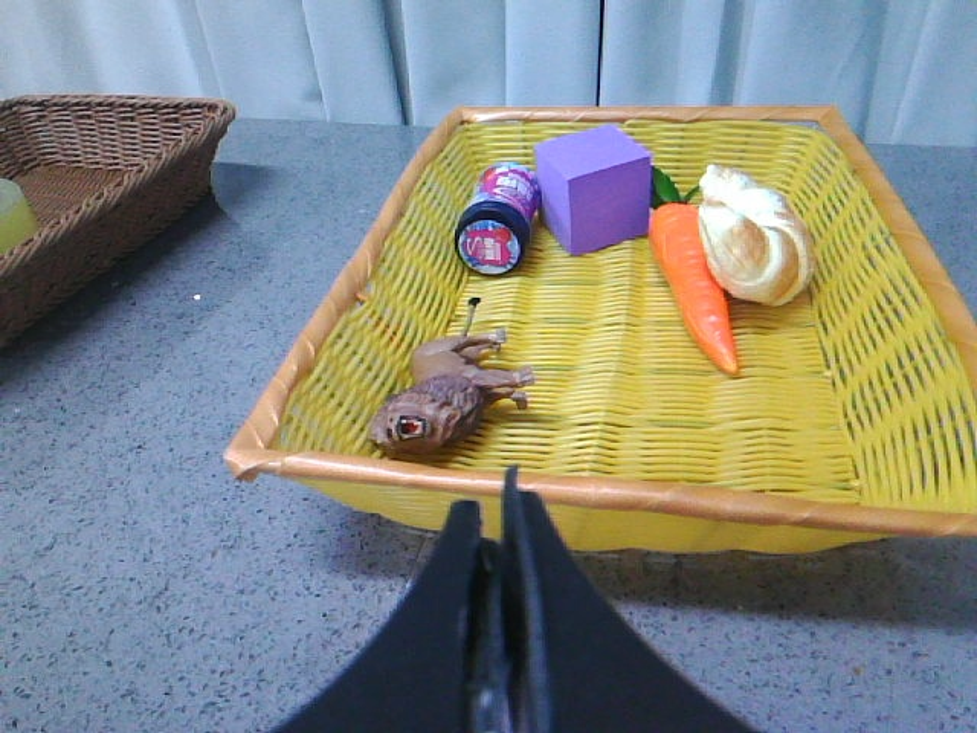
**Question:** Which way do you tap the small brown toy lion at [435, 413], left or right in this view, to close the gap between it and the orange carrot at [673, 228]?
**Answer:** Right.

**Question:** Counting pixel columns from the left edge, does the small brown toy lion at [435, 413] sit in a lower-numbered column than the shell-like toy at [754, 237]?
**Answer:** Yes.

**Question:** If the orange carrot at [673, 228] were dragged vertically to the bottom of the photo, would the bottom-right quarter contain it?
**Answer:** Yes.

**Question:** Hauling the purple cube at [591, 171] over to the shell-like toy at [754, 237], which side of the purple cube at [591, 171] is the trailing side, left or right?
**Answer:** Left.

